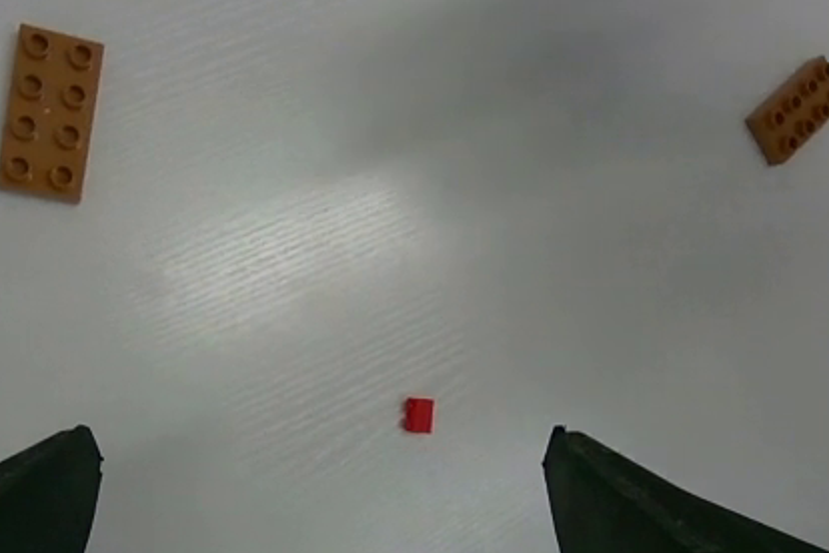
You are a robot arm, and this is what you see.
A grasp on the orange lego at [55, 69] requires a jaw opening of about 3.1 cm.
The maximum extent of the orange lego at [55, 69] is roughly 6.3 cm.
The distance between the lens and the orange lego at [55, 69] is 30.3 cm.
